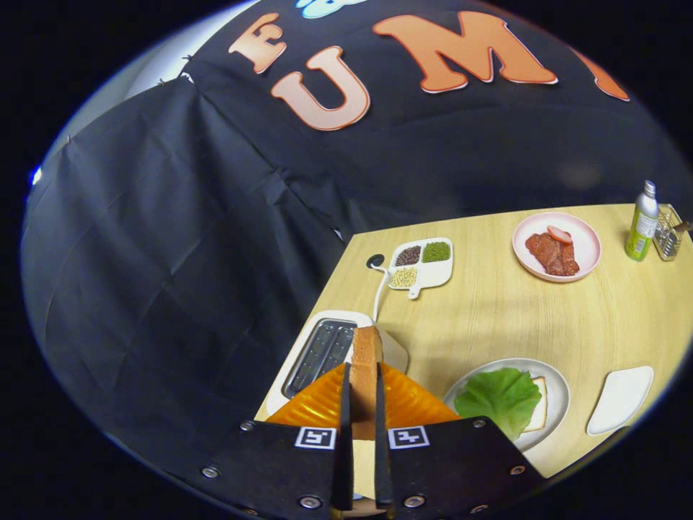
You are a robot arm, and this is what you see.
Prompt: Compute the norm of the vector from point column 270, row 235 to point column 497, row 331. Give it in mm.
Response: ~923 millimeters

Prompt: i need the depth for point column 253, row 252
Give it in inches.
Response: I'd say 37.0 inches.

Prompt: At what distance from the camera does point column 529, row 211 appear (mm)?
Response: Roughly 489 millimeters from the viewpoint.

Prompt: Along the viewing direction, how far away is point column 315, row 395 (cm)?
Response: Maybe 9.7 centimeters.

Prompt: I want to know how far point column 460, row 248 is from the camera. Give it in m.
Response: 0.536 meters from the camera.

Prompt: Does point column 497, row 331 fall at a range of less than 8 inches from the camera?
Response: no

